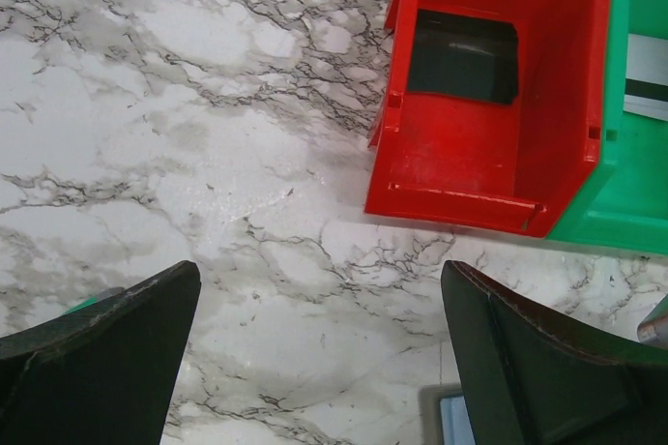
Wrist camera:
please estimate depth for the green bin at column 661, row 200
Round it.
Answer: 12 inches.
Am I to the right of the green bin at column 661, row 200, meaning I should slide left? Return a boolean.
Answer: False
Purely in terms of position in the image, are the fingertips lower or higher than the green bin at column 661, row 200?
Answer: Lower.
